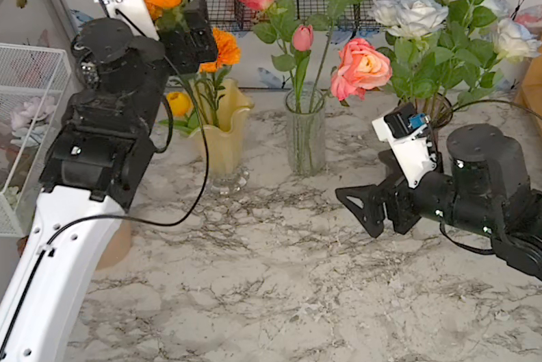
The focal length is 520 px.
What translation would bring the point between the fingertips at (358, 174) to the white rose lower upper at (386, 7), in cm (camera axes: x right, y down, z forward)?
5.4, -25.4, 12.0
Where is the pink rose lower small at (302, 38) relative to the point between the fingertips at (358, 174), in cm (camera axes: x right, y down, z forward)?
-8.0, -21.8, 18.0
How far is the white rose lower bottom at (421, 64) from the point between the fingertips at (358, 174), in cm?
24.9
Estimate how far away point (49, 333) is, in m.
0.41
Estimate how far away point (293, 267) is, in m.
0.95
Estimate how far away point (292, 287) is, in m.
0.93
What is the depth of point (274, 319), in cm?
88.8
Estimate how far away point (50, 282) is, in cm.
42.6
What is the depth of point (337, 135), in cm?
114.7
